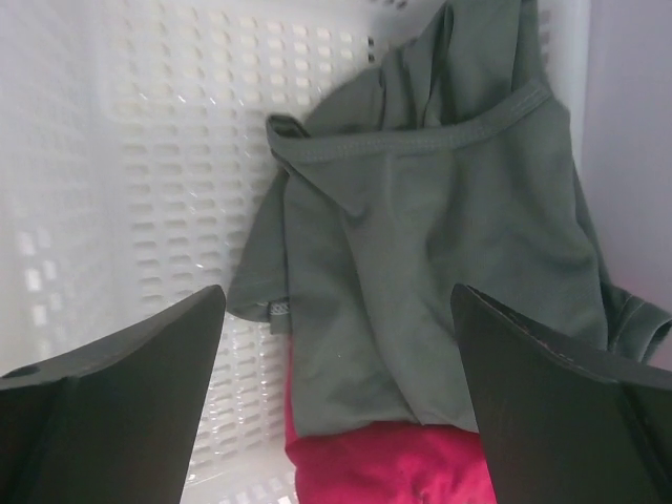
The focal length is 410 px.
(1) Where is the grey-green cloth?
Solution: The grey-green cloth is in the white basket, partly on top of a red-pink cloth.
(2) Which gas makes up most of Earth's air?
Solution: Nitrogen
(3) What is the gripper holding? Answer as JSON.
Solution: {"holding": null}
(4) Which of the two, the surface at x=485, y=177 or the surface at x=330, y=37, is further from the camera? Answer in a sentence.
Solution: Checking the surface at x=485, y=177 against the surface at x=330, y=37, the farther from the camera turns out to be the surface at x=330, y=37.
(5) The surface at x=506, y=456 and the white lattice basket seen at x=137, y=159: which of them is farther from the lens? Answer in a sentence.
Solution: Of the two, the surface at x=506, y=456 and the white lattice basket seen at x=137, y=159, the farther is the white lattice basket seen at x=137, y=159.
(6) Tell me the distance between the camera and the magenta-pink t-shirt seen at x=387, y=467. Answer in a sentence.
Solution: The distance from the camera to the magenta-pink t-shirt seen at x=387, y=467 comes out to 227 mm.
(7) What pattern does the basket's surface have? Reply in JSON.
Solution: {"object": "basket", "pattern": "rows of small holes"}
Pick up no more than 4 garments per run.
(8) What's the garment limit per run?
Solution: 4 garments
